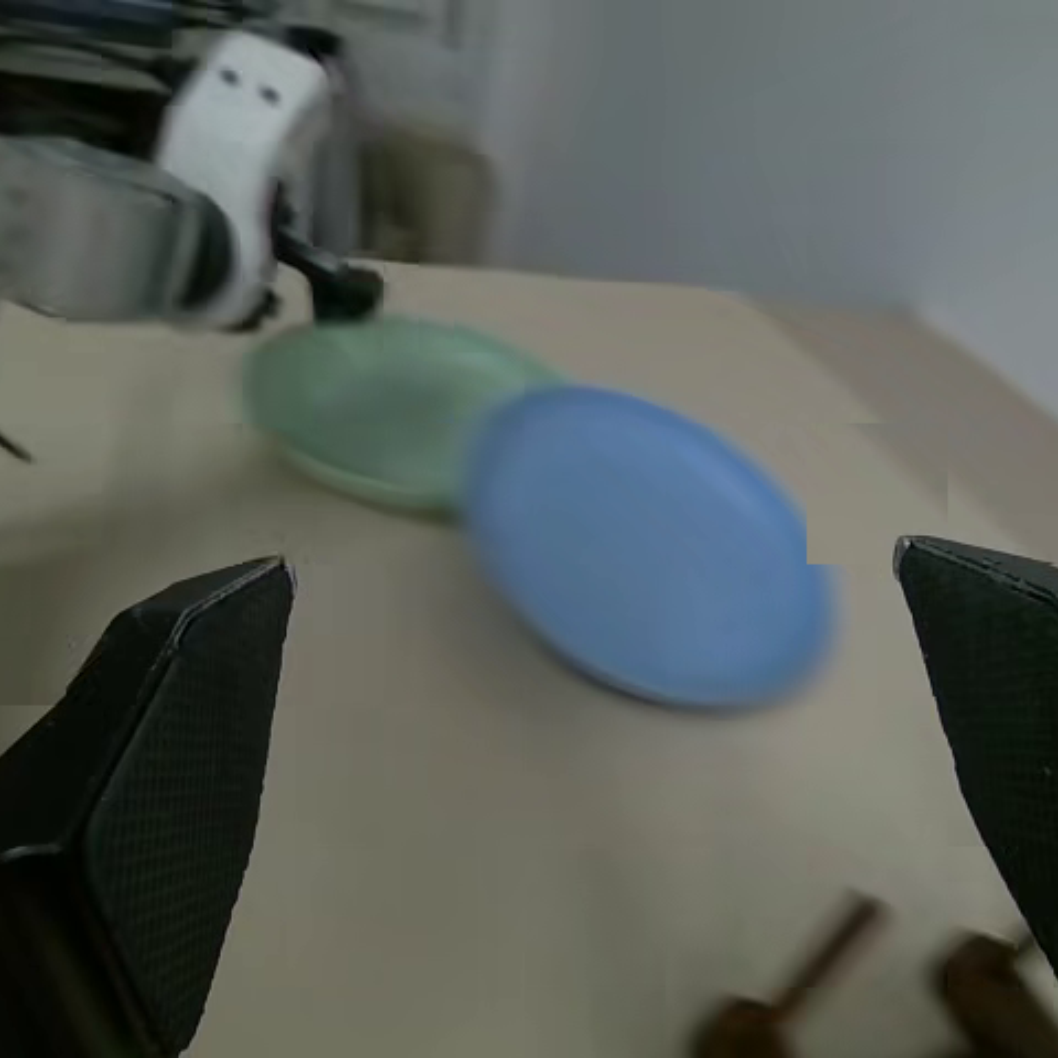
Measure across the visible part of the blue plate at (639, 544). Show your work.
Real size ≈ 18.5 cm
Edge pixels: (488, 423), (803, 675)
Size in the image = √((803 − 488)² + (675 − 423)²) = 403 px
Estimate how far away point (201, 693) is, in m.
0.073
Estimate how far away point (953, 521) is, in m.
0.538
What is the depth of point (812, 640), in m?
0.394
